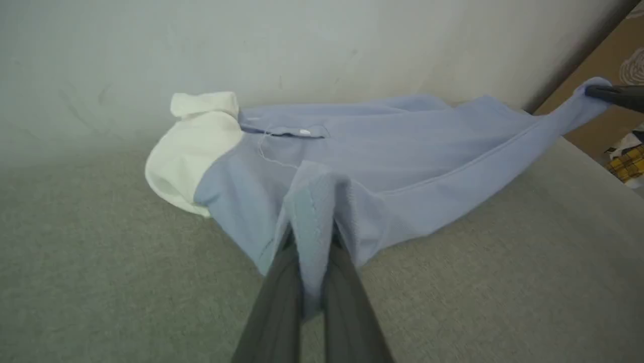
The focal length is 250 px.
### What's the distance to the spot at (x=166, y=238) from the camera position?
roughly 7.0 inches

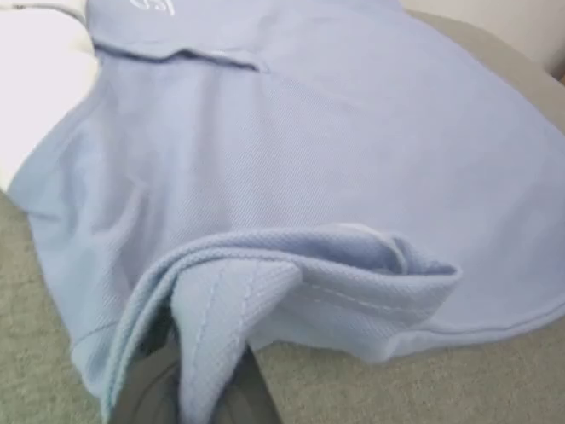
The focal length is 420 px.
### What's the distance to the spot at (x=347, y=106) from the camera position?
roughly 10.8 inches

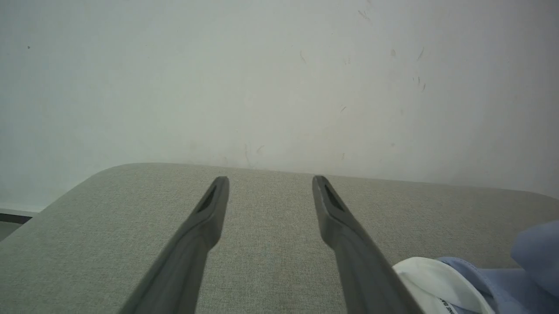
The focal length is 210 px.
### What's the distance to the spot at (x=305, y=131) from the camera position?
roughly 22.3 inches

